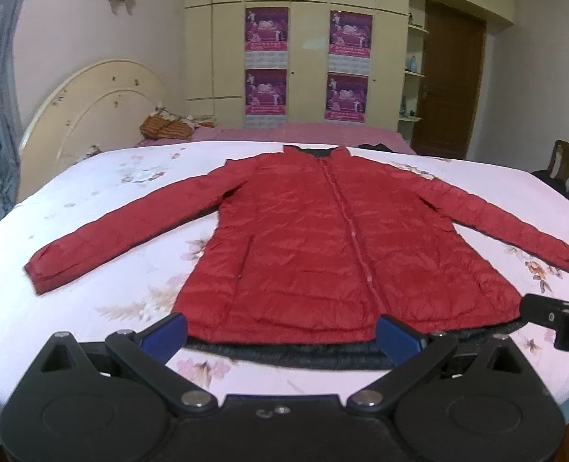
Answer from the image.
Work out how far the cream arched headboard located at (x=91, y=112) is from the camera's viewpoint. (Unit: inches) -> 47
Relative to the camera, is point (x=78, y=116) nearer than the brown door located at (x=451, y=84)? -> Yep
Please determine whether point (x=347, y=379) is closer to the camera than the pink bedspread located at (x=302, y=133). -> Yep
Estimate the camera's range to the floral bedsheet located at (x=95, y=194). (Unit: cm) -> 60
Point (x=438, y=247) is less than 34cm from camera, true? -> Nope
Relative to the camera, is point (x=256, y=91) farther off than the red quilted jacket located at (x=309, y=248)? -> Yep
